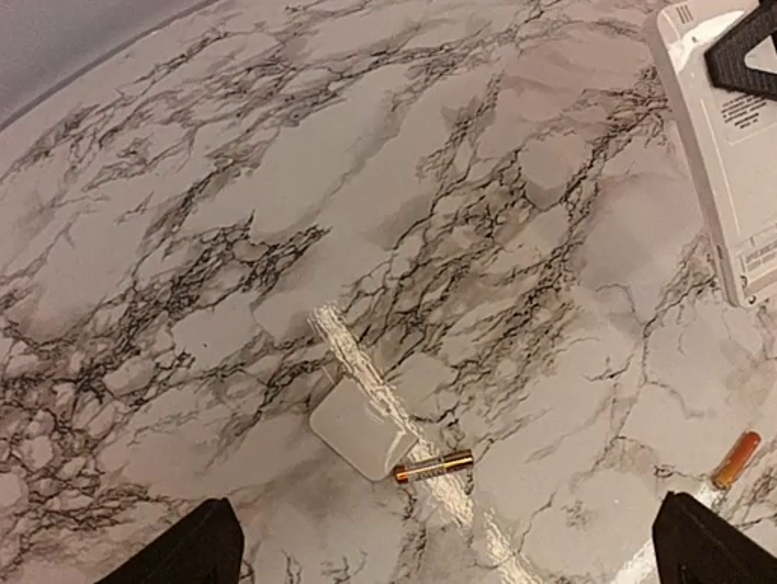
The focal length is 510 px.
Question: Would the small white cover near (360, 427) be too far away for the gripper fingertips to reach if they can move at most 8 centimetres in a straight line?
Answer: Yes.

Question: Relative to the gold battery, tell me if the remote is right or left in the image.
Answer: right

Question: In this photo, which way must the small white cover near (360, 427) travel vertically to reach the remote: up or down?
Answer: up

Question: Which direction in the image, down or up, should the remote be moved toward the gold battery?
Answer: down

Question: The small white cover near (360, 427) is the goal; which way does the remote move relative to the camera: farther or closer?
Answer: farther

